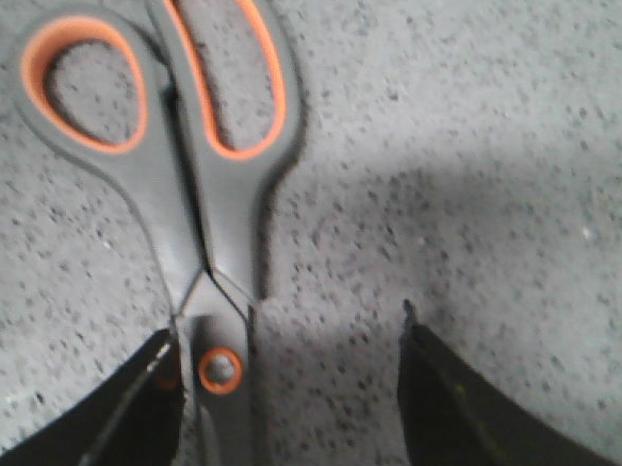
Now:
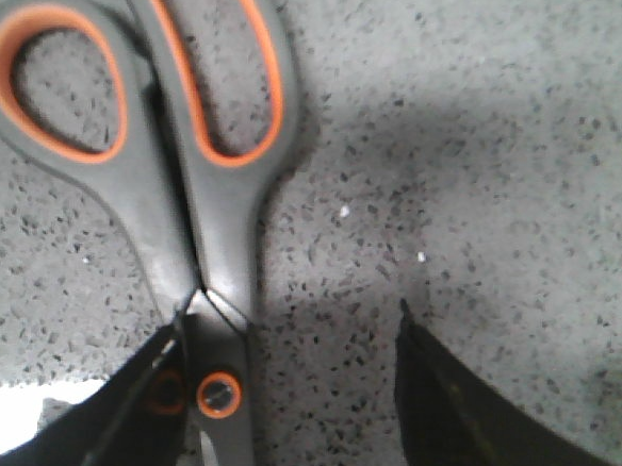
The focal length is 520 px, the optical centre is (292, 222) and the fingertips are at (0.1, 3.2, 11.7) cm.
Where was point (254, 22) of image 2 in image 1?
[258, 28]
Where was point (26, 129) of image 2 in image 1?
[55, 123]
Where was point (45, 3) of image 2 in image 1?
[76, 14]
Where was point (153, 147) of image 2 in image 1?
[168, 141]
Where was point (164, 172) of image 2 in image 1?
[177, 164]
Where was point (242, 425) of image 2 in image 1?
[242, 399]
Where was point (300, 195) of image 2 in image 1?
[304, 183]
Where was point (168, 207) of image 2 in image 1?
[179, 196]
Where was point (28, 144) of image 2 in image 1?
[57, 136]
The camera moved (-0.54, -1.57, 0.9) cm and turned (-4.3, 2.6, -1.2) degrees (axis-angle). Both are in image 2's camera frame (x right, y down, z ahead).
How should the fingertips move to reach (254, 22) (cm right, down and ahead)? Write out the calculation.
In image 1: (258, 28)
Lens distortion: small
Without the rotation = (258, 28) rotated by (4.3, -2.6, 1.2) degrees = (237, -20)
Parallax in y = -20 - 22 = -42 px
Pixels from centre = -20 - 222 = -242 px
Depth = (focal length * move down - pixels from centre * move ahead) / parallax = (520 * (-1.57) - (-242) * 0.9) / (-42) = (-816.4 - (-217.8)) / (-42) = -598.6 / (-42) = 14.3 cm
Right of the camera = (x - centre x) * depth / focal length = (254 - 292) * 14.3 / 520 = -1.0 cm
Down from the camera = (y - centre y) * depth / focal length = (22 - 222) * 14.3 / 520 = -5.5 cm
From the fingertips = (right, down, depth) - fingertips = (-1.0, -5.5, 14.3) - (0.1, 3.2, 11.7) = (-1.1, -8.7, 2.6) cm
Would the fingertips close on that exact spot? no
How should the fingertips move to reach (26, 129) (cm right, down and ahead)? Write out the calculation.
In image 1: (55, 123)
Lens distortion: small
Without the rotation = (55, 123) rotated by (4.3, -2.6, 1.2) degrees = (24, 74)
Parallax in y = 74 - 129 = -55 px
Pixels from centre = 74 - 222 = -148 px
Depth = (focal length * move down - pixels from centre * move ahead) / parallax = (520 * (-1.57) - (-148) * 0.9) / (-55) = (-816.4 - (-133.2)) / (-55) = -683.2 / (-55) = 12.4 cm
Right of the camera = (x - centre x) * depth / focal length = (26 - 292) * 12.4 / 520 = -6.3 cm
Down from the camera = (y - centre y) * depth / focal length = (129 - 222) * 12.4 / 520 = -2.2 cm
From the fingertips = (right, down, depth) - fingertips = (-6.3, -2.2, 12.4) - (0.1, 3.2, 11.7) = (-6.4, -5.4, 0.7) cm
Would the fingertips close on that exact spot? no
